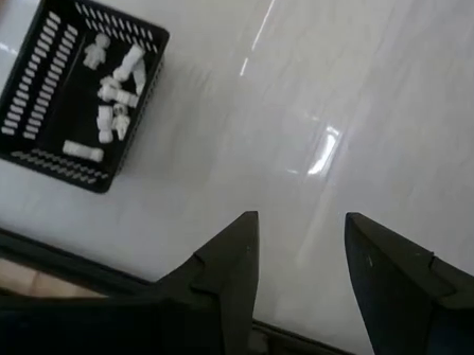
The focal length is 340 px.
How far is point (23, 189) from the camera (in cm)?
34.1
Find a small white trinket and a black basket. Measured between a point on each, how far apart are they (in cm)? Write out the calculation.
Small white trinket: pixel (95, 56), depth ~ 33.6 cm
Black basket: pixel (47, 109), depth ~ 33.3 cm
Gap across the image ~ 7.0 cm
Depth gap = 33.6 - 33.3 = 0.3 cm
Total distance = sqrt(gap across the image**2 + depth gap**2) = sqrt(7.0**2 + 0.3**2) = 7.0 cm
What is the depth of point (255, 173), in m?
0.357
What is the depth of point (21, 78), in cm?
29.8
